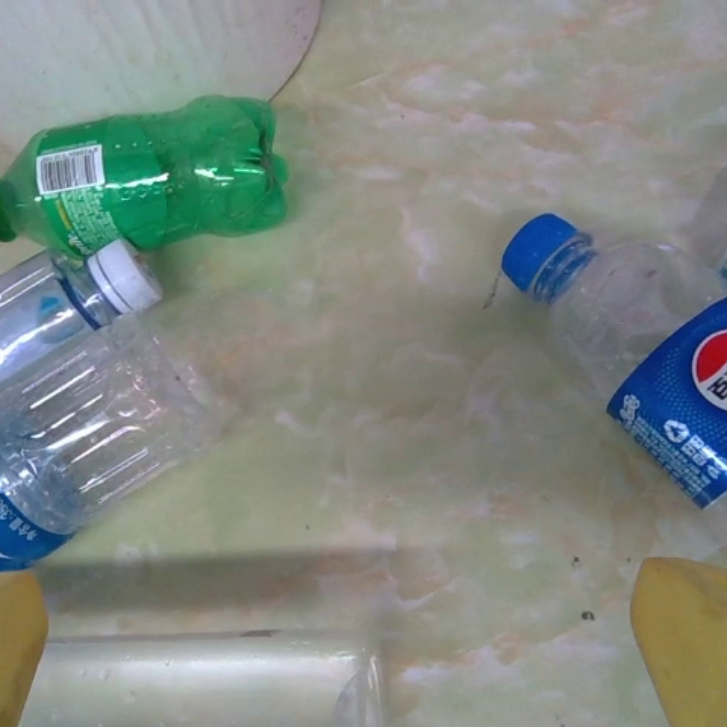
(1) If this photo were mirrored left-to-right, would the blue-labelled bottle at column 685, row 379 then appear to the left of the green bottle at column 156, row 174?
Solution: Yes
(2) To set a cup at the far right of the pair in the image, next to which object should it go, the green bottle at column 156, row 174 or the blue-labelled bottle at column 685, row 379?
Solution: The blue-labelled bottle
